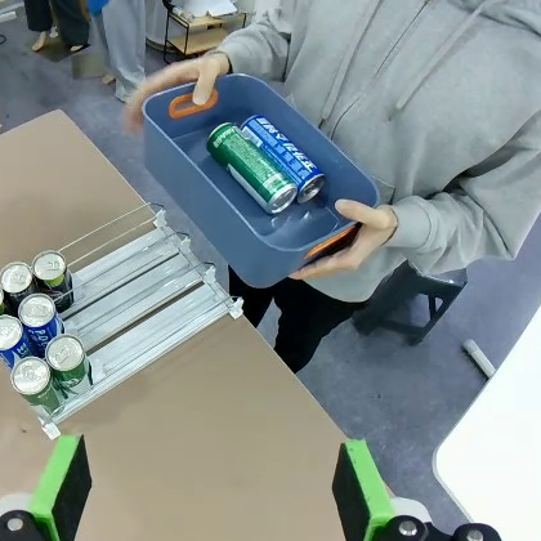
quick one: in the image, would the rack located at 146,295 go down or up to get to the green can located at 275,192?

up

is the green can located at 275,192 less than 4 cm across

no

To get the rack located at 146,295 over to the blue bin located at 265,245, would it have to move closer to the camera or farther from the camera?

closer

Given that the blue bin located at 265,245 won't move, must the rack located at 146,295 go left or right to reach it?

right

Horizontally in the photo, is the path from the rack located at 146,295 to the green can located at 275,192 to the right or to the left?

right

